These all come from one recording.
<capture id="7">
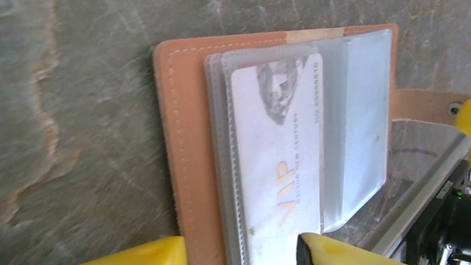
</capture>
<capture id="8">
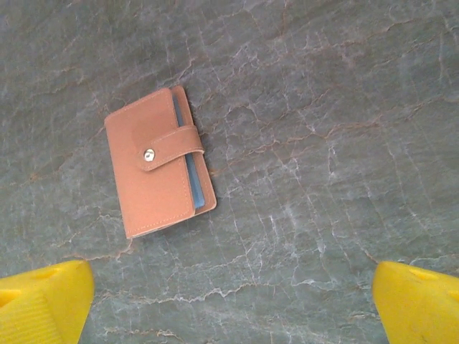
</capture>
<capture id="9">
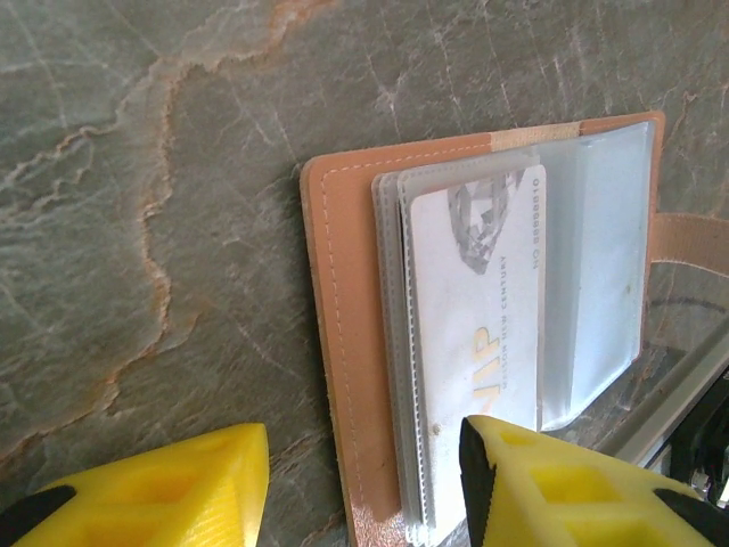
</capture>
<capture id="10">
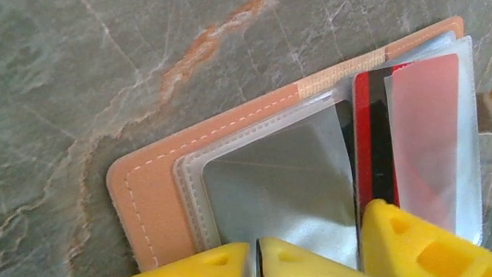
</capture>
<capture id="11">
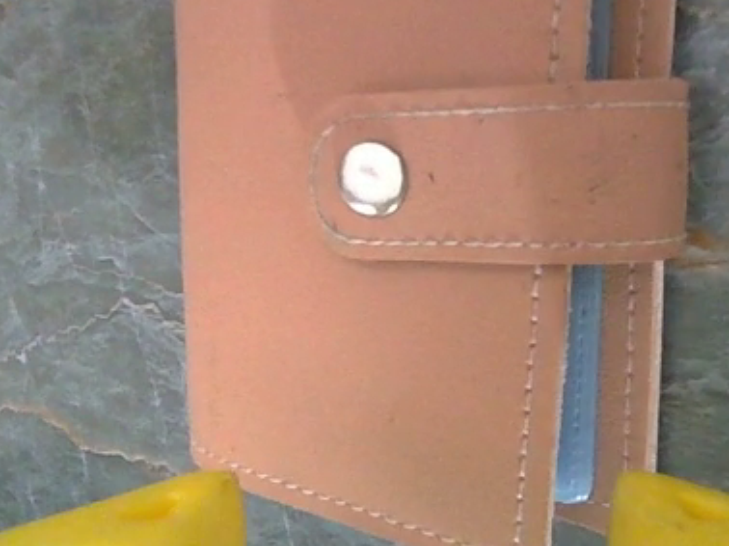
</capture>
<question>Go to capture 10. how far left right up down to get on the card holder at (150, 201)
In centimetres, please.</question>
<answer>2.3 cm to the left; 1.9 cm up</answer>
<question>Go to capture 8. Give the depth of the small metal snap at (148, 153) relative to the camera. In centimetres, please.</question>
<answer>around 20.7 cm</answer>
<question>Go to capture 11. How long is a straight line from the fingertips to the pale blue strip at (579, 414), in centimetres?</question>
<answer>around 2.4 cm</answer>
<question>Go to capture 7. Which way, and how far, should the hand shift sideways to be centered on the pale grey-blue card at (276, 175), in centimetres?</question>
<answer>1.3 cm to the right</answer>
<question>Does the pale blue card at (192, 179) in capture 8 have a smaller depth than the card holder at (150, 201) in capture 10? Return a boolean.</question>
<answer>false</answer>
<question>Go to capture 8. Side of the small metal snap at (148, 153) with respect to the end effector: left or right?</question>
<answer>left</answer>
